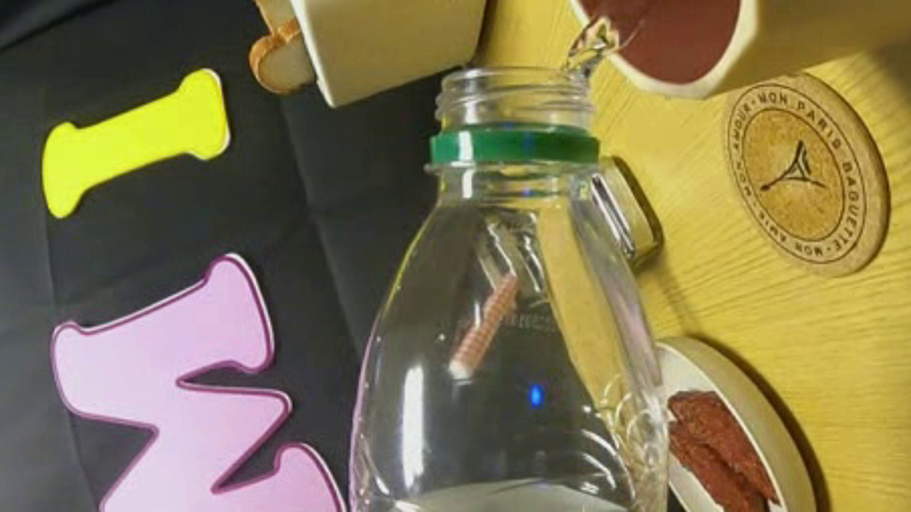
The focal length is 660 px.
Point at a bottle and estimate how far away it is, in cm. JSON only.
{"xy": [512, 414], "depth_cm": 10.2}
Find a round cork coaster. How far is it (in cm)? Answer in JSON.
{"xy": [799, 148], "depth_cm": 26.3}
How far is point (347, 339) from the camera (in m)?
0.673
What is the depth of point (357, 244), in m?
0.709
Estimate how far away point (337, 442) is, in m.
0.636
